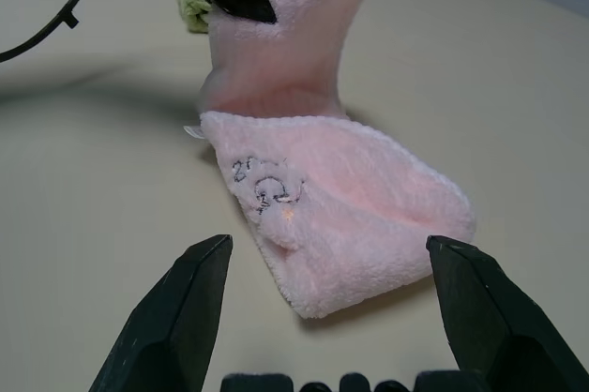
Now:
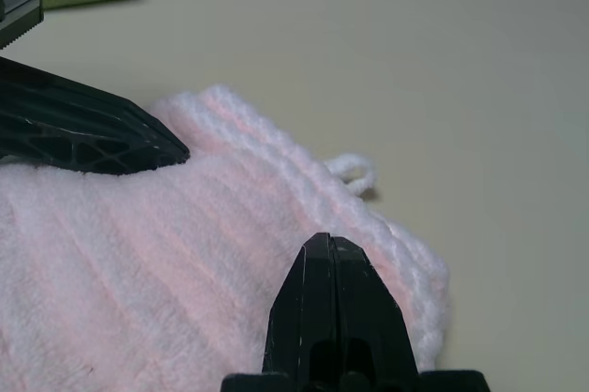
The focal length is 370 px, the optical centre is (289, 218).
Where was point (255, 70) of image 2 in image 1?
[356, 99]
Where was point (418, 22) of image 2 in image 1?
[488, 99]
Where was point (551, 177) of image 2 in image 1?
[532, 212]
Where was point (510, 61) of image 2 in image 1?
[548, 142]
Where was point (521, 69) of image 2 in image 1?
[553, 149]
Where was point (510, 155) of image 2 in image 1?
[509, 192]
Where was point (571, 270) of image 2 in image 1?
[513, 255]
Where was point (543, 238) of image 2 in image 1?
[504, 236]
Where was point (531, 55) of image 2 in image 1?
[568, 143]
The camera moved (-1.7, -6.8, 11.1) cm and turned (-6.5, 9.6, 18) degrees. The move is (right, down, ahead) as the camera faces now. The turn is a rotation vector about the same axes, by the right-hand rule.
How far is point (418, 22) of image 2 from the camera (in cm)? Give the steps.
Match in image 1: (488, 99)
Lens distortion: small
With the camera's turn undone = (488, 99) rotated by (6.5, -9.6, -18) degrees = (372, 14)
Disparity in x = 372 - 418 = -46 px
Pixels from centre = 372 - 289 = 83 px
Depth = (focal length * move right - pixels from centre * move ahead) / disparity = (370 * (-1.7) - 83 * 11.1) / (-46) = (-629 - 921.3) / (-46) = -1550.3 / (-46) = 33.7 cm
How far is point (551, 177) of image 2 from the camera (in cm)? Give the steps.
Match in image 1: (532, 212)
Lens distortion: small
With the camera's turn undone = (532, 212) rotated by (6.5, -9.6, -18) degrees = (437, 112)
Disparity in x = 437 - 551 = -114 px
Pixels from centre = 437 - 289 = 148 px
Depth = (focal length * move right - pixels from centre * move ahead) / disparity = (370 * (-1.7) - 148 * 11.1) / (-114) = (-629 - 1642.8) / (-114) = -2271.8 / (-114) = 19.9 cm
